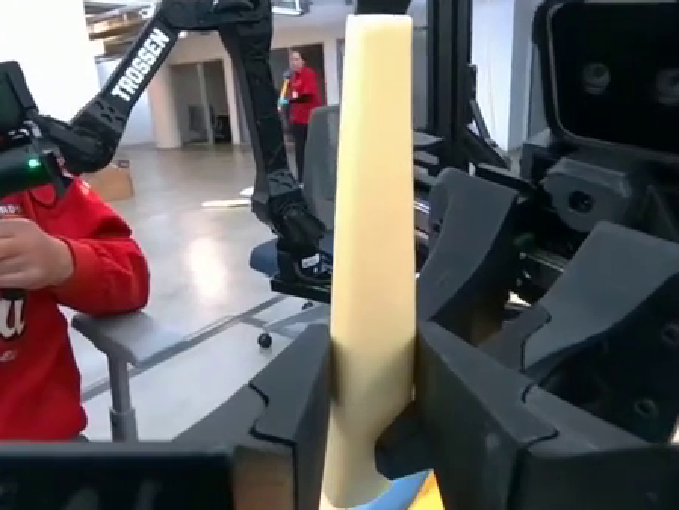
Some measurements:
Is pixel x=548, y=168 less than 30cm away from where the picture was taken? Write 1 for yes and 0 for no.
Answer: 1
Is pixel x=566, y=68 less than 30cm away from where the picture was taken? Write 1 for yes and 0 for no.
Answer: 1
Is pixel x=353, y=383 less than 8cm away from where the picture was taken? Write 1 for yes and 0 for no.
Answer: 0
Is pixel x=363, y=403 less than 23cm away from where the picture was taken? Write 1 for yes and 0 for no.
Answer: 1
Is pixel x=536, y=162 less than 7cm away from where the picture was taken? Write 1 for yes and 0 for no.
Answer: 0
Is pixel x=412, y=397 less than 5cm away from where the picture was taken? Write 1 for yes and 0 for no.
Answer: 0
